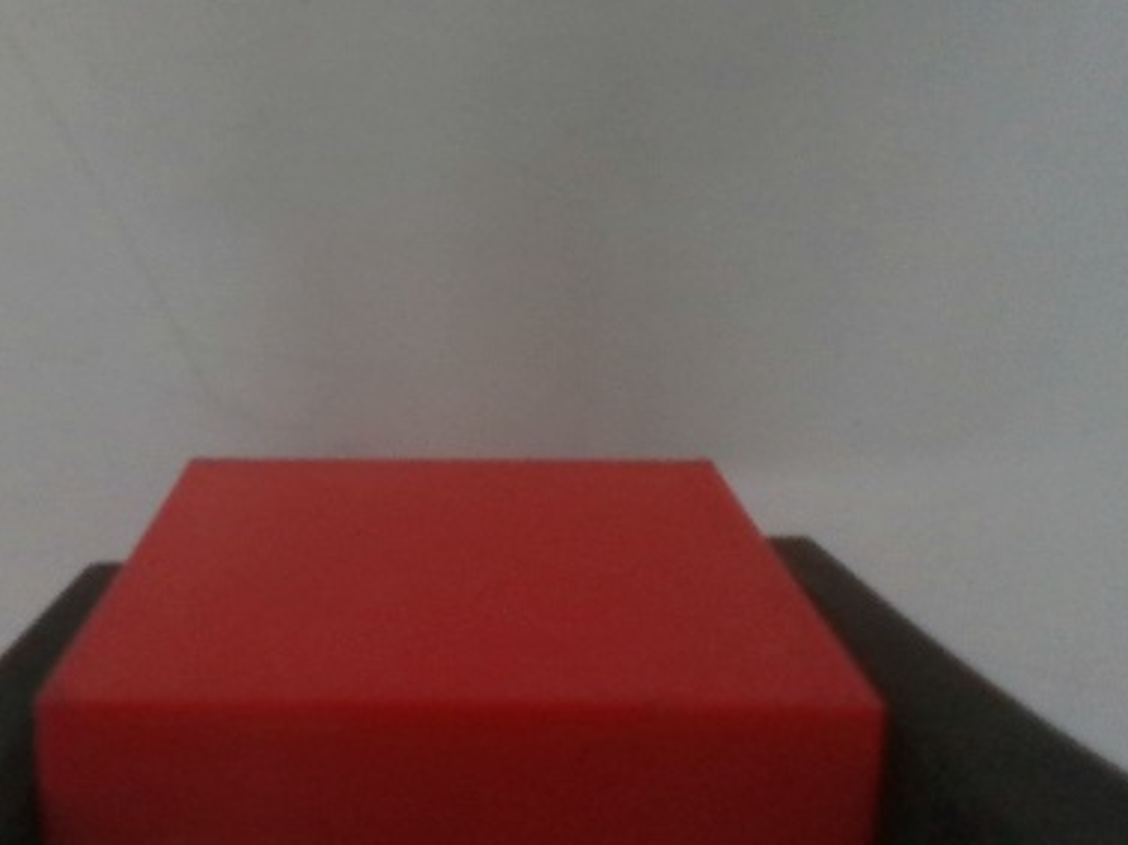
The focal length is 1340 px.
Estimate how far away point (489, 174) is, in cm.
15.6
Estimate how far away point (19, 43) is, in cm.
15.1
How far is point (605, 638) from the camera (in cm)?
9.2
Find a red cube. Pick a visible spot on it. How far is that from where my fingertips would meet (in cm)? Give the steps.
Where the fingertips would meet: pixel (464, 639), depth ~ 11.9 cm
Red cube: pixel (430, 653), depth ~ 8.9 cm
Ahead = object depth - fingertip depth = 8.9 - 11.9 = -3.0 cm
Right of the fingertips ~ -0.3 cm
Down from the fingertips ~ -0.6 cm
Total distance = sqrt(ahead**2 + right**2 + down**2) = sqrt((-3.0)**2 + (-0.3)**2 + (-0.6)**2) = 3.1 cm
